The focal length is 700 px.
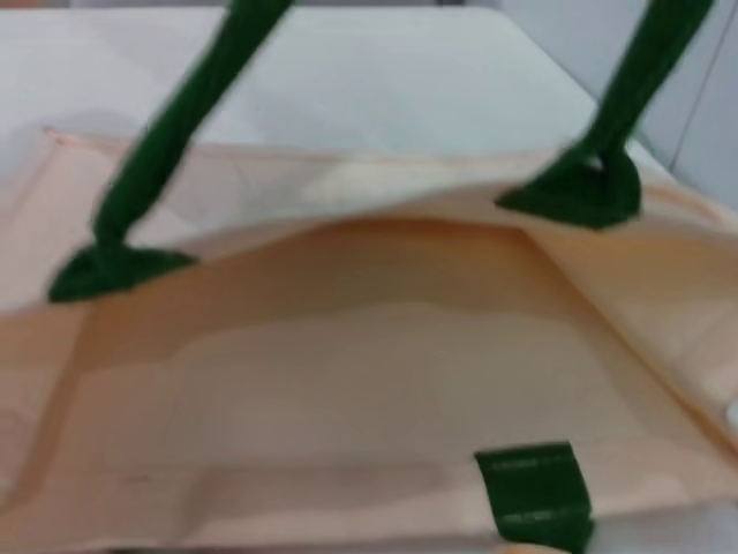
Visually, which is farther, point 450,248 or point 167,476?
point 450,248

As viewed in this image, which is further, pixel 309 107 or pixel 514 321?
pixel 309 107

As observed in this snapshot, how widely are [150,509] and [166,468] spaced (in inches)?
0.62

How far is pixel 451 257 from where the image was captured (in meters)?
0.337

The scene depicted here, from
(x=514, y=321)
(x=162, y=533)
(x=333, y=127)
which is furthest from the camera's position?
(x=333, y=127)

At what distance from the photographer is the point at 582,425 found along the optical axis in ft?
0.856

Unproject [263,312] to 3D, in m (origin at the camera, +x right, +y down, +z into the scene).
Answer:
(-0.048, 0.014, 0.298)

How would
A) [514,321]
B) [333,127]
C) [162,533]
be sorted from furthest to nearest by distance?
1. [333,127]
2. [514,321]
3. [162,533]

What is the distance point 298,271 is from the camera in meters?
0.322

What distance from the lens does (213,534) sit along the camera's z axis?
0.218 meters

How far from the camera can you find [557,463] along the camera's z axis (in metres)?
0.245

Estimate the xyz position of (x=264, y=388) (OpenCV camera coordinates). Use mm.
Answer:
(-43, 42, 265)

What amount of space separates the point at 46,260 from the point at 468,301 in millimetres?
193

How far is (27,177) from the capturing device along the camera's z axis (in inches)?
14.86

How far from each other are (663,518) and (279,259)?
0.626ft

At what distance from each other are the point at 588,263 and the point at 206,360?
16.4cm

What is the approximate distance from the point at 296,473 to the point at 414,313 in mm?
95

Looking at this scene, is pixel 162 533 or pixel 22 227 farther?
pixel 22 227

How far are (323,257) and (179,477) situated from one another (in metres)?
0.130

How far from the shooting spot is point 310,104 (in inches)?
18.87

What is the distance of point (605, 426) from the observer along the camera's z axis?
261mm

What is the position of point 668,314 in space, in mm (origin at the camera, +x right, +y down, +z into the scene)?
(111, 14, 269)

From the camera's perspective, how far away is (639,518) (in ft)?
0.782
